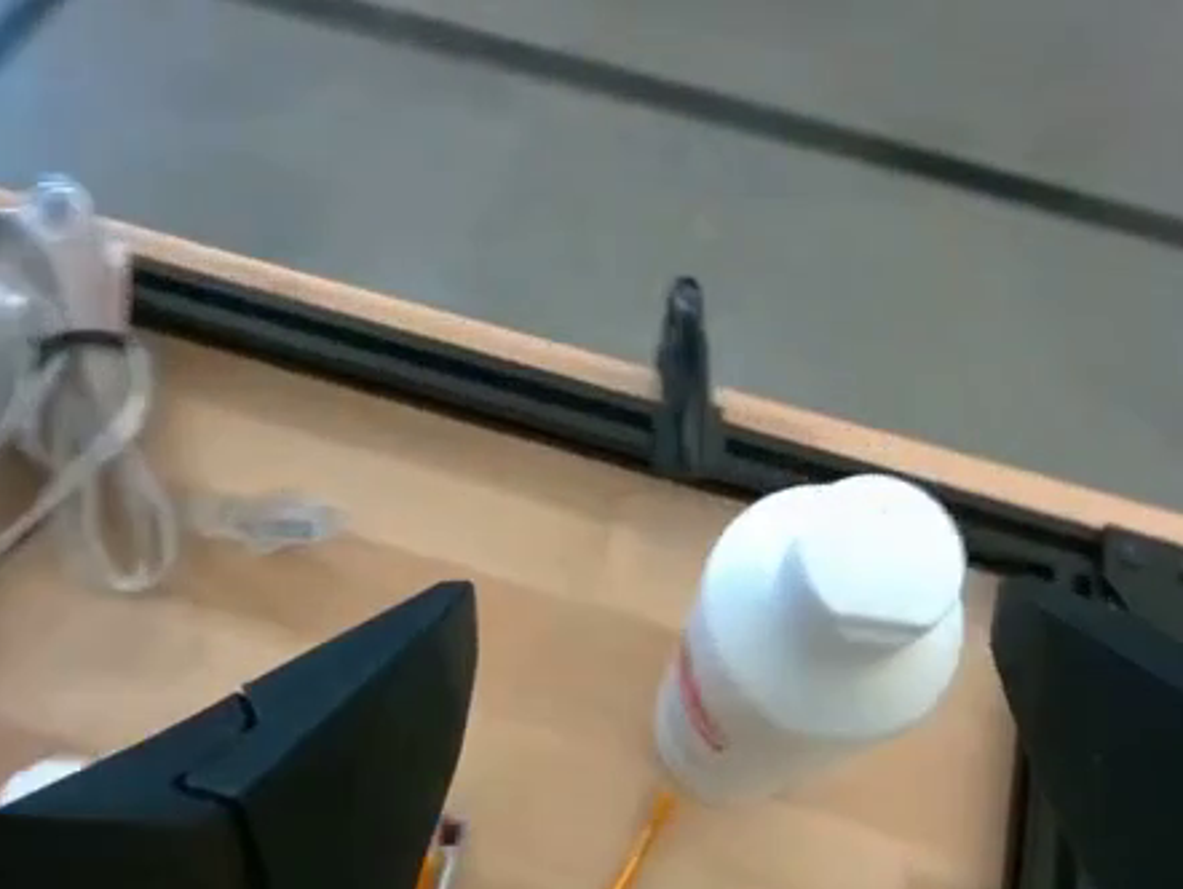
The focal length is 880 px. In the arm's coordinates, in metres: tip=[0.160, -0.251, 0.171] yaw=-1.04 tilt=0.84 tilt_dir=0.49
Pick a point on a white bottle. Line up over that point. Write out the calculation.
White bottle: pixel (820, 638)
Spot straight below the gripper: (713, 729)
Offset right in the picture: about 0.013 m
Offset up in the picture: about 0.007 m
Picture right, in the arm's axes = (cos(yaw), sin(yaw)) = (cos(-1.04), sin(-1.04)) = (0.506, -0.862)
Picture up, in the arm's axes = (-sin(yaw), cos(yaw)) = (0.862, 0.506)
Move = offset right * picture right + offset up * picture up = 0.013 * (0.506, -0.862) + 0.007 * (0.862, 0.506) = (0.013, -0.008) m
Target = tip + move = (0.160, -0.251) + (0.013, -0.008) = (0.173, -0.259) m
Distance to move = sqrt(0.013^2 + (-0.008)^2) = 0.015 m
Already lined up (within 0.02 m)? 0.015 < 0.02, so yes
